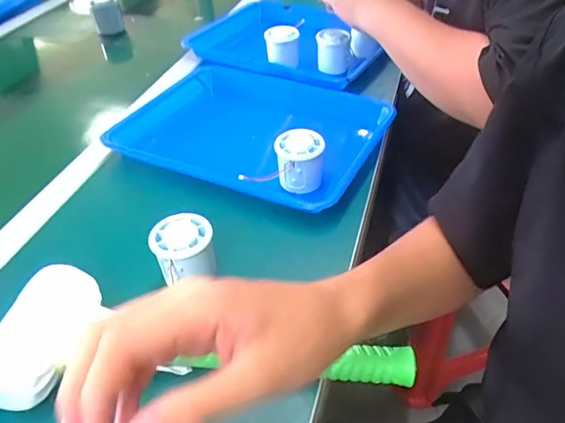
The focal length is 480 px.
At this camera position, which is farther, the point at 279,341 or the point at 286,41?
the point at 286,41

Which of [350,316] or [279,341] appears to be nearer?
[279,341]

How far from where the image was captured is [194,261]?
443mm

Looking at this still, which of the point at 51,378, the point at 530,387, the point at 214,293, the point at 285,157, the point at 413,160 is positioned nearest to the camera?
the point at 214,293

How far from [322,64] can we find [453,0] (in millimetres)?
235

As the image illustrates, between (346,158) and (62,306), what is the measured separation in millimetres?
375

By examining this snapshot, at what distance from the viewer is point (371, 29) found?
0.575m

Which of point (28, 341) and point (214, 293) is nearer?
point (214, 293)

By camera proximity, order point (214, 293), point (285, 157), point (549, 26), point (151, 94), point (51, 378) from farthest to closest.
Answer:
point (151, 94) → point (285, 157) → point (51, 378) → point (549, 26) → point (214, 293)

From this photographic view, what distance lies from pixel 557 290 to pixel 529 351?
4.3 centimetres

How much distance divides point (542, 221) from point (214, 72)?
24.39 inches

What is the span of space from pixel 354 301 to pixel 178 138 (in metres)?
0.548

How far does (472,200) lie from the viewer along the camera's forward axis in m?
0.333

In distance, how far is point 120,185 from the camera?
623mm

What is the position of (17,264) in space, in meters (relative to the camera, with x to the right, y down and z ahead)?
(-0.270, 0.054, 0.510)

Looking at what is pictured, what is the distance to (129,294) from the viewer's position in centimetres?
54.8

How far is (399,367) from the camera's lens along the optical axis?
0.372m

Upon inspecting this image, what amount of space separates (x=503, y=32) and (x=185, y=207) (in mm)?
399

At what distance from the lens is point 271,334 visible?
232 mm

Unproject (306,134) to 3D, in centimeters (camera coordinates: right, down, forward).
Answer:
(2.8, -8.9, 56.0)

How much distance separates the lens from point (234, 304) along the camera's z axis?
0.229 metres

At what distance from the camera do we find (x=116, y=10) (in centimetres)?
99.5

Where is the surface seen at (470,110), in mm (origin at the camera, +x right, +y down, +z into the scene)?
(223, -120, 562)
